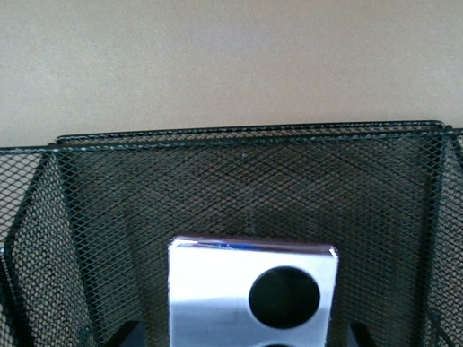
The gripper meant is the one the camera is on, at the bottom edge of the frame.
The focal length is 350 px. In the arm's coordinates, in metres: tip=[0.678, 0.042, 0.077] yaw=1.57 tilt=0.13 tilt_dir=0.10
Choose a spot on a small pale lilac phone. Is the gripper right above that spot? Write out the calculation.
Small pale lilac phone: at (251, 321)
Going straight down, the gripper lands at: (248, 332)
Error right in the image ≈ 0.002 m
Error up in the image ≈ 0.009 m
Image right, in the arm's axes = (cos(yaw), sin(yaw)) = (cos(1.57), sin(1.57)) = (0.001, 1.000)
Image up, in the arm's axes = (-sin(yaw), cos(yaw)) = (-1.000, 0.001)
Move = error right × image right + error up × image up = 0.002 × (0.001, 1.000) + 0.009 × (-1.000, 0.001) = (-0.009, 0.002) m
Goal = tip + move = (0.678, 0.042) + (-0.009, 0.002) = (0.669, 0.044) m
Length of the move = √((-0.009)² + 0.002²) = 0.009 m
Lined up (within 0.02 m)? 0.009 < 0.02, so yes
